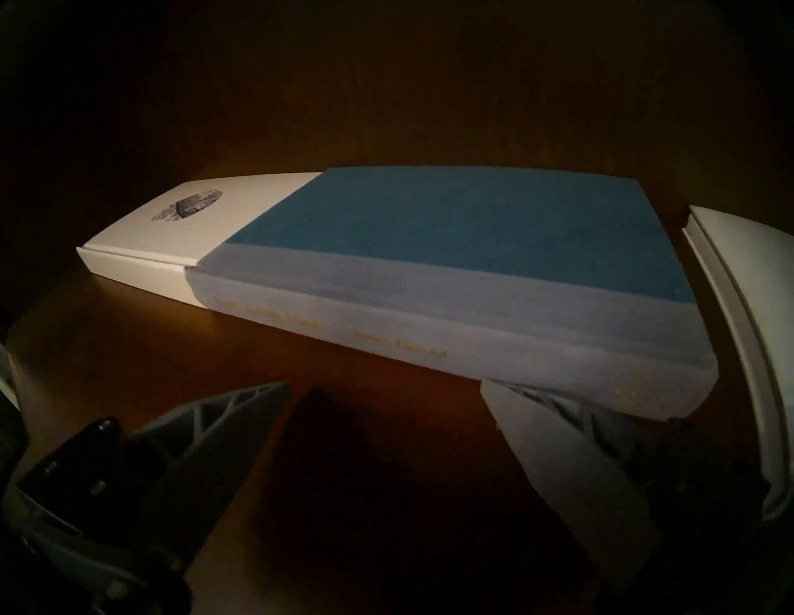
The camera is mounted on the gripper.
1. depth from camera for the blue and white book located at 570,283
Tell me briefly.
About 9.6 cm.
